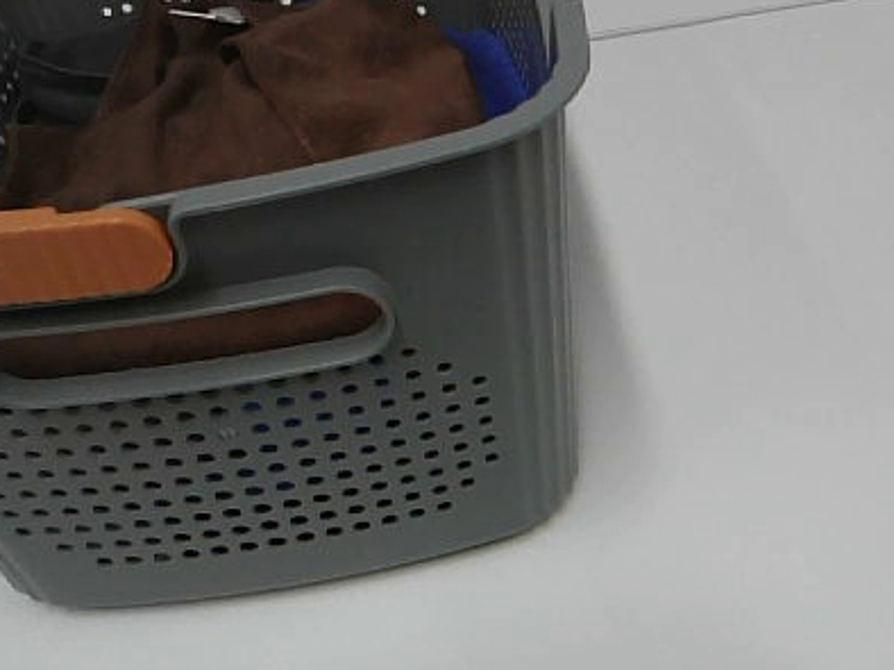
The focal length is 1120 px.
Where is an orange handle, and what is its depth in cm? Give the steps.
Position in the image: (10, 257)
Opposite edges: (12, 209), (18, 304)
Span in the image = √((18 - 12)² + (304 - 209)²) = 95 px
True span ≈ 2.4 cm
Depth = focal length × true span / span in the image = 1120 × 2.4 / 95 = 28.3 cm
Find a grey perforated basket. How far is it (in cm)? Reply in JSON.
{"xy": [293, 459], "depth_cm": 37.5}
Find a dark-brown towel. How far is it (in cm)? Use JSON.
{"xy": [246, 101], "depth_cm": 45.3}
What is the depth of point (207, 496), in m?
0.38
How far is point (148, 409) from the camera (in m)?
0.34
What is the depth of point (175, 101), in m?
0.49
